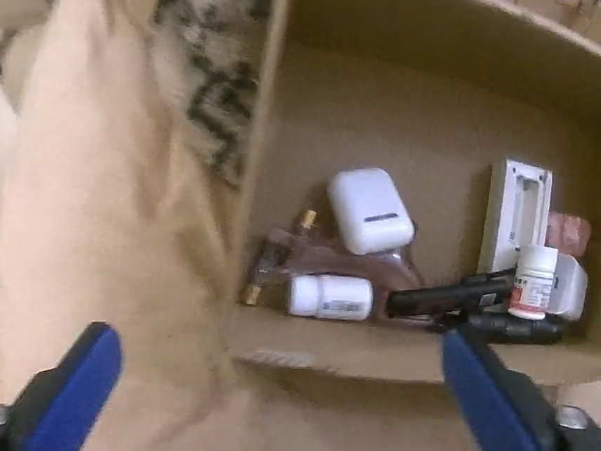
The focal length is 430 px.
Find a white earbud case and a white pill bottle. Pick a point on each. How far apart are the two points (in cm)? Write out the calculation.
White earbud case: pixel (370, 210), depth ≈ 24.9 cm
White pill bottle: pixel (330, 296), depth ≈ 25.2 cm
Difference across the image ≈ 5.6 cm
Depth difference = 25.2 − 24.9 = 0.3 cm
Distance = √(difference across the image² + depth difference²) = √(5.6² + 0.3²) = 5.6 cm
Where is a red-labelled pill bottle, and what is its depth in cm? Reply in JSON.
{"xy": [532, 281], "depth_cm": 24.2}
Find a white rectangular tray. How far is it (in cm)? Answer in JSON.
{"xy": [519, 210], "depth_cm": 27.0}
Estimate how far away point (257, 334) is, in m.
0.202
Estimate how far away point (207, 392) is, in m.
0.238
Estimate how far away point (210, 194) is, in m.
0.283
